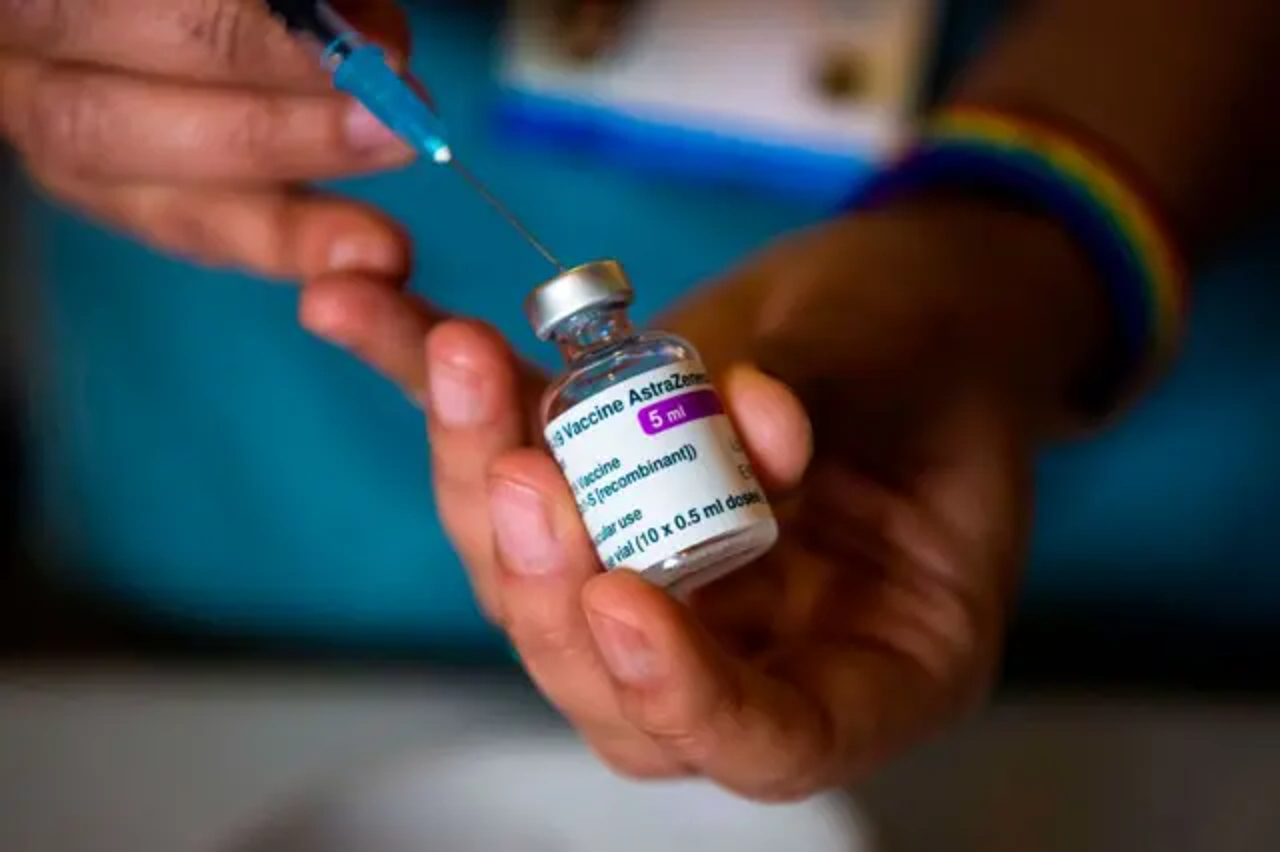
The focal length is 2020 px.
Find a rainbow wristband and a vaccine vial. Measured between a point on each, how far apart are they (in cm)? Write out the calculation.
Rainbow wristband: at (1071, 203), depth ≈ 35.1 cm
Vaccine vial: at (647, 441), depth ≈ 25.0 cm
Gap across the image ≈ 8.5 cm
Depth gap = 35.1 - 25.0 = 10.1 cm
Total distance = √(gap across the image² + depth gap²) = √(8.5² + 10.1²) = 13.2 cm
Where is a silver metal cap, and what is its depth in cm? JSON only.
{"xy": [577, 295], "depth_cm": 25.9}
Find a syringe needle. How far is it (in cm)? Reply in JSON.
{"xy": [507, 215], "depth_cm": 27.9}
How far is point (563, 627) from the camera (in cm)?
26.0
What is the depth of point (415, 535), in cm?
38.1
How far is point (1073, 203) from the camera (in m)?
0.35
